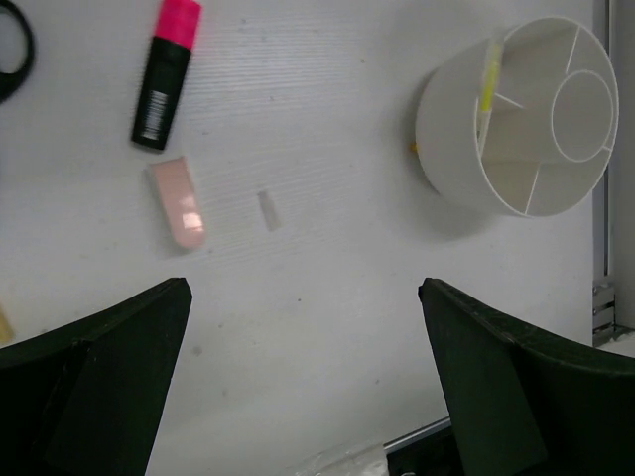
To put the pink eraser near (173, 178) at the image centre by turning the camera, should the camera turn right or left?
Left.
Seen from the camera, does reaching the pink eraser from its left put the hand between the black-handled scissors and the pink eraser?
Yes.
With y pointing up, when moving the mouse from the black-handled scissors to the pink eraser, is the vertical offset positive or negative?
Negative.
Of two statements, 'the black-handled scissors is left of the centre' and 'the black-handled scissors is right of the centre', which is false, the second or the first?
The second.
